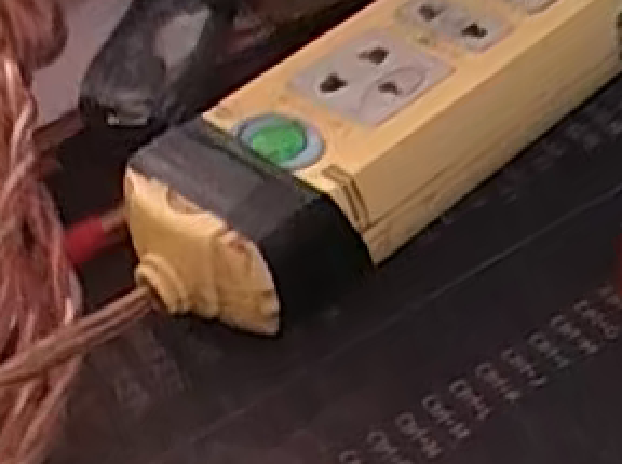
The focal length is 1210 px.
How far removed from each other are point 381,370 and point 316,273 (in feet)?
0.101

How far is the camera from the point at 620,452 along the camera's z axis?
0.259 metres

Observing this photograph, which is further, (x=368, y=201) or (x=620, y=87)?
(x=620, y=87)

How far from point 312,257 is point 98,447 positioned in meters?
0.067

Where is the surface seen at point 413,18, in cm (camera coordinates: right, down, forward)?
(2.9, -6.0, 34.0)

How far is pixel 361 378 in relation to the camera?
0.944 feet

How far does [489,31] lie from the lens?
1.088ft

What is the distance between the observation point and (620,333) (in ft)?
0.947

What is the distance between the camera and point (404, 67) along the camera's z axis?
12.69 inches

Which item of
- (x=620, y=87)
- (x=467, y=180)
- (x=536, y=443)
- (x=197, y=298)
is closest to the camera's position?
(x=536, y=443)

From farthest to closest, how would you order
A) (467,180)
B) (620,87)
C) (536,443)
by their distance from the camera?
1. (620,87)
2. (467,180)
3. (536,443)

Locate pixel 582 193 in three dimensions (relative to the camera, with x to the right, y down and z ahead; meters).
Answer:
(0.074, -0.011, 0.326)

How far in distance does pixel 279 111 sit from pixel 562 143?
8.5 cm

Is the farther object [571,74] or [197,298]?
[571,74]

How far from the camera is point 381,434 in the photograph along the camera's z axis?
0.900ft

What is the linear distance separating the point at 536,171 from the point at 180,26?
0.129 m

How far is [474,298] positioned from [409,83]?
0.201 feet

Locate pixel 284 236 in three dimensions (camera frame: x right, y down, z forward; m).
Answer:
(-0.006, 0.001, 0.288)

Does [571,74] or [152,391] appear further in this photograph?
[571,74]

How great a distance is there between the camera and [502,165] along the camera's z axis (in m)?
0.335

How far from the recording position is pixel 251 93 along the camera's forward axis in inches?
12.67

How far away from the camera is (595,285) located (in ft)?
0.979

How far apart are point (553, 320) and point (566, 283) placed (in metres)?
0.013
